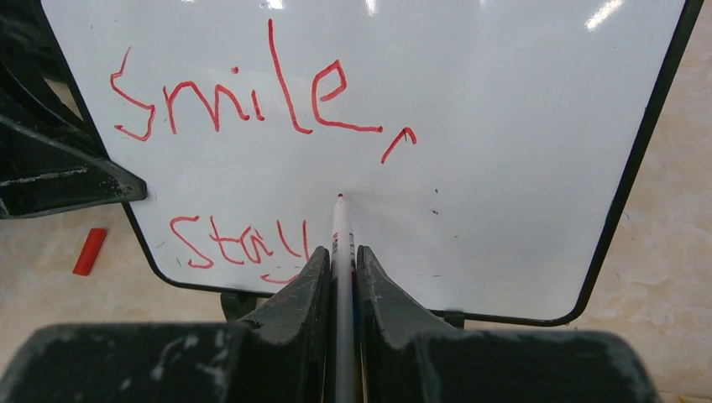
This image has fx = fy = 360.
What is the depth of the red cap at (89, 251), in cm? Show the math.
Actual size ≈ 4.2 cm
Edge pixels: (80, 275), (100, 228)
Size in pixels = sqrt((100 - 80)^2 + (275 - 228)^2) = 51 px
Distance = focal length * actual size / size in pixels = 360 * 4.2 / 51 = 29.6 cm
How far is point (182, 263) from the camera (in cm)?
26.7
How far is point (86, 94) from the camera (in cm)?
20.8
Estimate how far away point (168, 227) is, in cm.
25.2
